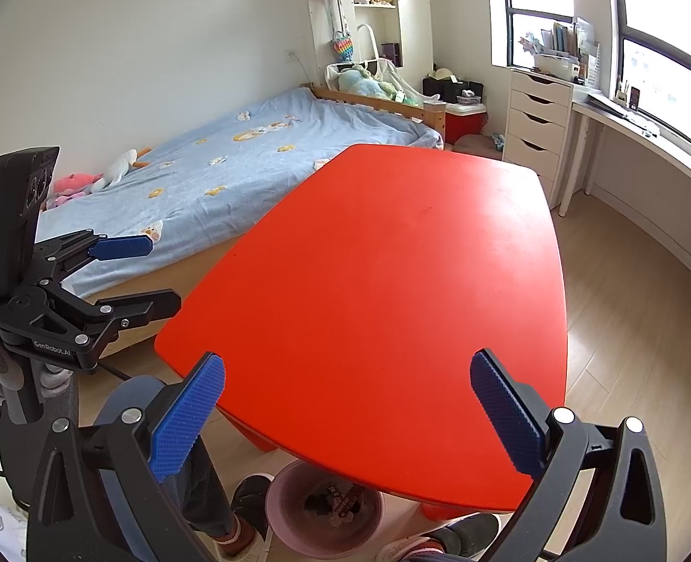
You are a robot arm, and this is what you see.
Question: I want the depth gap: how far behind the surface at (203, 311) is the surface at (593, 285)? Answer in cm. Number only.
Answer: 51.7

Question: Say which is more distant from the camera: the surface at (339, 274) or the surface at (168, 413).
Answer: surface at (339, 274)

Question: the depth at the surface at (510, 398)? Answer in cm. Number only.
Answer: 7.8

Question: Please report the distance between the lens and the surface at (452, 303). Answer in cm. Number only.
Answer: 35.1

